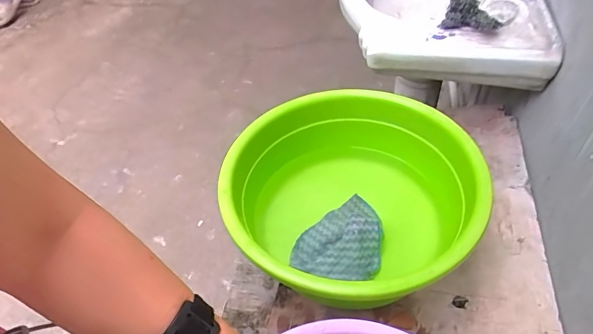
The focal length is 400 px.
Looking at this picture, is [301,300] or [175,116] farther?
[175,116]

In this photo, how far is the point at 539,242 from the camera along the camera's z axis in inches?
27.04

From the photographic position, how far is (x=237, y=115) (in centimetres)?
179.5

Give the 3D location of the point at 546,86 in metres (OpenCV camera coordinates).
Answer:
(0.455, -0.147, 0.723)

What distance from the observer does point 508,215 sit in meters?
0.73

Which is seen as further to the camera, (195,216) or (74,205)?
(195,216)

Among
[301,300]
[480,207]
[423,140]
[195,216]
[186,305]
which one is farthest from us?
[195,216]

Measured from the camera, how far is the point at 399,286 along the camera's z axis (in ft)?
1.63

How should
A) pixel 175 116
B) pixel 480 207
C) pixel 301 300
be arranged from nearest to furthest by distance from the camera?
pixel 480 207
pixel 301 300
pixel 175 116

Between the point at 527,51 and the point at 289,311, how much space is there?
605mm

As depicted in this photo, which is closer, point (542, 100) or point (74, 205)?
point (74, 205)

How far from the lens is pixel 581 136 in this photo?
58.9cm

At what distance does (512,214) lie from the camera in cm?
73.5

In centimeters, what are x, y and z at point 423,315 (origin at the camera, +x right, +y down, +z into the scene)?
(21.0, 24.6, 65.6)

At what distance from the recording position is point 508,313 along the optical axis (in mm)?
622

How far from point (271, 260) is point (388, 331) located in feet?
0.57

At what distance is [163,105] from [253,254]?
61.10 inches

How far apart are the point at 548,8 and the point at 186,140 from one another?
4.567ft

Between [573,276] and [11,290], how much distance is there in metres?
0.68

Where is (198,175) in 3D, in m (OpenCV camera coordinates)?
(-0.391, 0.036, 1.588)

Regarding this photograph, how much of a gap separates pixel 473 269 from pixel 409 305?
131mm

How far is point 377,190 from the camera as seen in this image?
2.764ft

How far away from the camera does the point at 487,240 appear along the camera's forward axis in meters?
0.71
